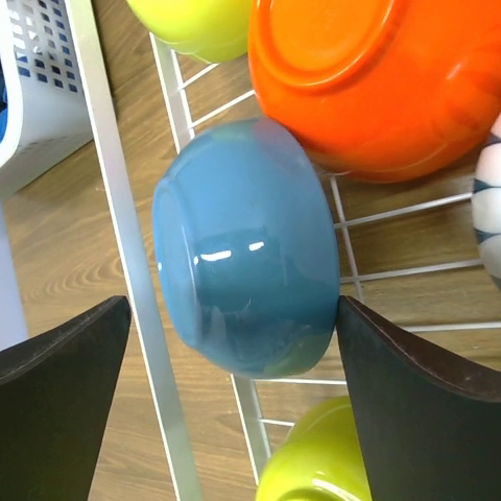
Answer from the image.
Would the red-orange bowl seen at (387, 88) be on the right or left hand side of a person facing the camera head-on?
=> left
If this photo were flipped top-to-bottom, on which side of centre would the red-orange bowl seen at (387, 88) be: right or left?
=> right
